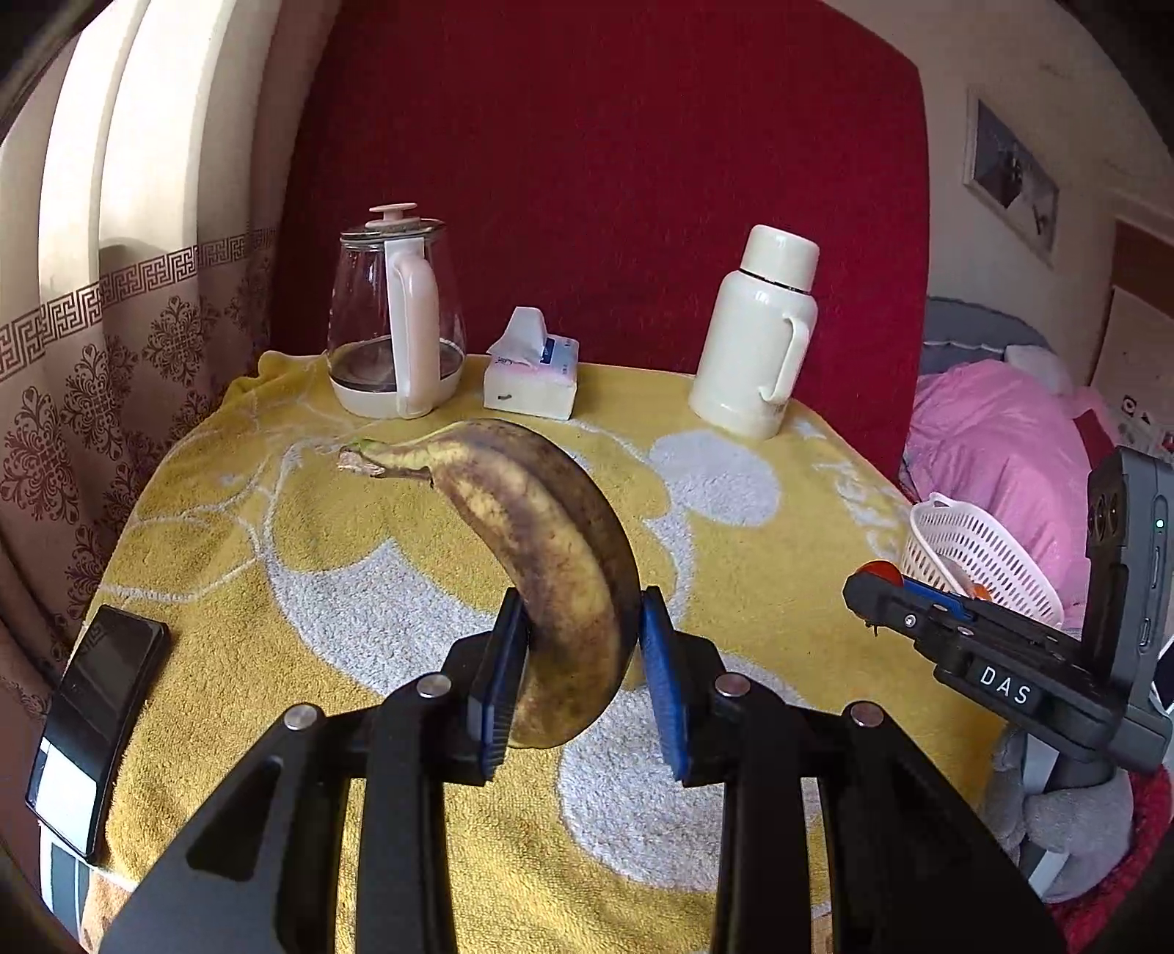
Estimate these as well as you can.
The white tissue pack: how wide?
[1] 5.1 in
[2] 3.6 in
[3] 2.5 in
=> 2
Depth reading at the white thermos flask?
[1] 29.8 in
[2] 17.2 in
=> 2
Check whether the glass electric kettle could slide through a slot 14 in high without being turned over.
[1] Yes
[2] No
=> 1
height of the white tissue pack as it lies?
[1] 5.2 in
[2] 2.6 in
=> 2
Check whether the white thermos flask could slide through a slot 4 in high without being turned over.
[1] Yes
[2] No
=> 2
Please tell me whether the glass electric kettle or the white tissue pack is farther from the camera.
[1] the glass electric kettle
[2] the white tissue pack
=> 2
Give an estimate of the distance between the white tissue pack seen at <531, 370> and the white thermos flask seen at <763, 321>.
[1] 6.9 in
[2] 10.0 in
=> 2
